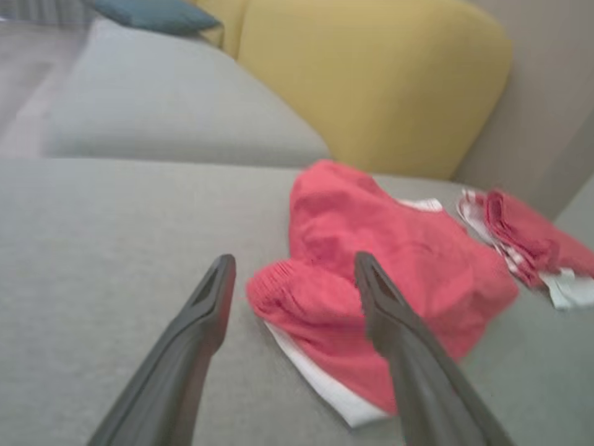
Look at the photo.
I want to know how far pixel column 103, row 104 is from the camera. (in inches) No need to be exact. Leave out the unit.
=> 20
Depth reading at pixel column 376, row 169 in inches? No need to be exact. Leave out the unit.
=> 27
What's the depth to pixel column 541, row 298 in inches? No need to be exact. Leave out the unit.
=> 13
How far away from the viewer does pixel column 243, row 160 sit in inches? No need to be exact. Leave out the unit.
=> 23
